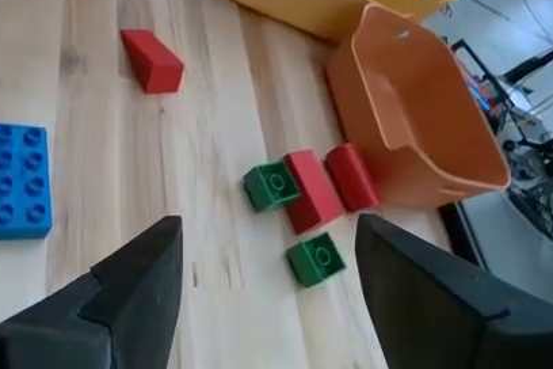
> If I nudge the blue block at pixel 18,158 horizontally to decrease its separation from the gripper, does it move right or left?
Right.
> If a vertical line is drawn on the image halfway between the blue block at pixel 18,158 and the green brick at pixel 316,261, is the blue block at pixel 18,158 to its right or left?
Left.
